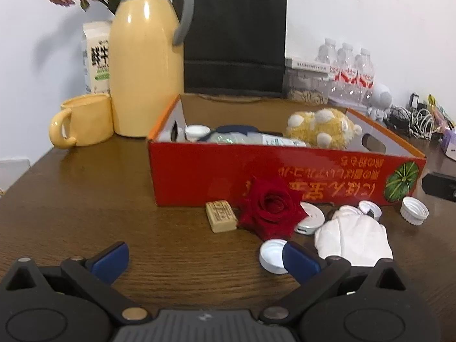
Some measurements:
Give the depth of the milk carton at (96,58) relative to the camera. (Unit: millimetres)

406 millimetres.

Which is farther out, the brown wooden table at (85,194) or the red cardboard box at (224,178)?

The brown wooden table.

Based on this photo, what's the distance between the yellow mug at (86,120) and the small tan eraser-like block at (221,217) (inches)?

11.8 inches.

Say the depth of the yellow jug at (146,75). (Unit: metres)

0.359 metres.

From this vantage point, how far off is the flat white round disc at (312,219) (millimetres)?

211 millimetres.

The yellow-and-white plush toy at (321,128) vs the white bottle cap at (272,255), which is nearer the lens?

The white bottle cap.

